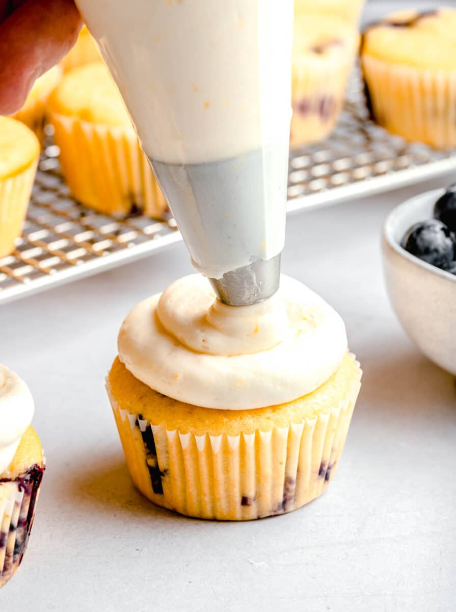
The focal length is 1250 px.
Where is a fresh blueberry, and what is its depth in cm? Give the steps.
Position in the image: (431, 243)
Edges: (408, 230), (454, 255)
Apparent span = sqrt((454 - 408)^2 + (255 - 230)^2) = 52 px
Real span ≈ 1.6 cm
Distance = focal length * real span / apparent span = 1250 * 1.6 / 52 = 38.5 cm
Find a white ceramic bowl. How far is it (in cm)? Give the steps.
Position in the image: (421, 286)
Edges: (402, 204), (444, 369)
Apparent span = sqrt((444 - 402)^2 + (369 - 204)^2) = 170 px
Real span ≈ 5.3 cm
Distance = focal length * real span / apparent span = 1250 * 5.3 / 170 = 39.0 cm
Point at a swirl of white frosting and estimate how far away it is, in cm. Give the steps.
Position in the image: (232, 346)
Edges: (118, 343), (345, 346)
Apparent span = sqrt((345 - 118)^2 + (346 - 343)^2) = 227 px
Real span ≈ 6.1 cm
Distance = focal length * real span / apparent span = 1250 * 6.1 / 227 = 33.6 cm
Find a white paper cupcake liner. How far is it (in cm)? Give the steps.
Position in the image: (236, 463)
Edges: (129, 470), (339, 456)
Apparent span = sqrt((339 - 129)^2 + (470 - 456)^2) = 210 px
Real span ≈ 5.8 cm
Distance = focal length * real span / apparent span = 1250 * 5.8 / 210 = 34.5 cm
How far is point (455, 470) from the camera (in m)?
0.370
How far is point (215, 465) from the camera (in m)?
0.340
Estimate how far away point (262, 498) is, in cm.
34.8
